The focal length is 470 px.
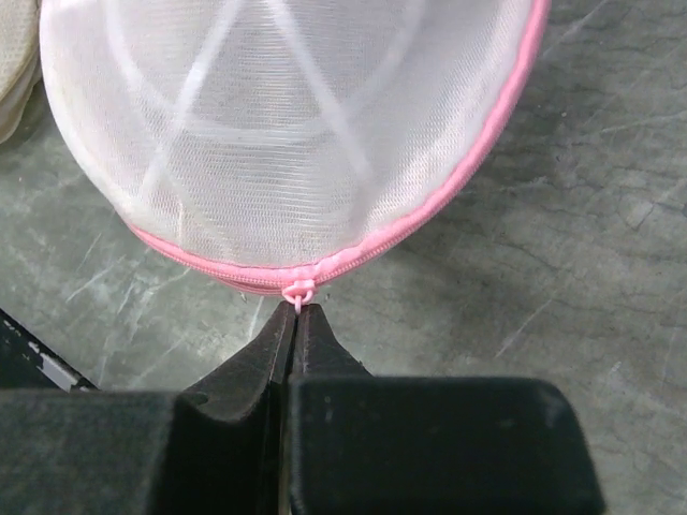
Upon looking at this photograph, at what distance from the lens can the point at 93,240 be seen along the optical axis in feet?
0.891

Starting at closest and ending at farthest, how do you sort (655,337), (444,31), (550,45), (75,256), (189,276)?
(444,31), (655,337), (550,45), (189,276), (75,256)

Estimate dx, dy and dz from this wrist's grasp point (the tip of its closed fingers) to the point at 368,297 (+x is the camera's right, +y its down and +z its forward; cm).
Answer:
(2.5, 0.0, 6.4)

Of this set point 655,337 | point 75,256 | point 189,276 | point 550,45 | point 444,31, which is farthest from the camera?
point 75,256

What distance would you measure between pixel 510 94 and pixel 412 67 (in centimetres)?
2.8

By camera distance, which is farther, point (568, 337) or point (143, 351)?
point (143, 351)

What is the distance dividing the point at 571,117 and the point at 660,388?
10.9 centimetres

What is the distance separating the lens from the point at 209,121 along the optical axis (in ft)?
0.420

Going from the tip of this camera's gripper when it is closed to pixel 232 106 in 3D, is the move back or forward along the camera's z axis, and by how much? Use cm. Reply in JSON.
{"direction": "back", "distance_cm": 2.2}

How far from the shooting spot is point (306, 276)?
13.5 cm

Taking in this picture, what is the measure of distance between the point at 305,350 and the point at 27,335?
266 mm

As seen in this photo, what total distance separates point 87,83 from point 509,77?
119 millimetres

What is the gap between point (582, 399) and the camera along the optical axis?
0.593 feet

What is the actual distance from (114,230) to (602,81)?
25.8cm

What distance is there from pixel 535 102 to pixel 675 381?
0.120m

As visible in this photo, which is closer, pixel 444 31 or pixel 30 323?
pixel 444 31

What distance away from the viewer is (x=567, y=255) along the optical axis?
18.9 centimetres

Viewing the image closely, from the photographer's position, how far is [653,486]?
17.0 centimetres

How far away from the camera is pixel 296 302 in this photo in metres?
0.135

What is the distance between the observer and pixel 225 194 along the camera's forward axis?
0.132 m

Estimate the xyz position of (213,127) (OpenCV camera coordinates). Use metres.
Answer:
(-0.037, -0.036, 0.128)

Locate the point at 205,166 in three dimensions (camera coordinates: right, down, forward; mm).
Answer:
(-39, -26, 130)

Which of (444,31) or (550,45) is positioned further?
(550,45)

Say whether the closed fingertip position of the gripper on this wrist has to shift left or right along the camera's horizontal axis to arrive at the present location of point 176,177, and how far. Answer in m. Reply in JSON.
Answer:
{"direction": "left", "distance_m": 0.034}

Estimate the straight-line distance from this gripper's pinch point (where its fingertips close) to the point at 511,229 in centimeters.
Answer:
10.0

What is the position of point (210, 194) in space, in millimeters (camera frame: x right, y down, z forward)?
(-38, -18, 132)

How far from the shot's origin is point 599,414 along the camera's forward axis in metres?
0.178
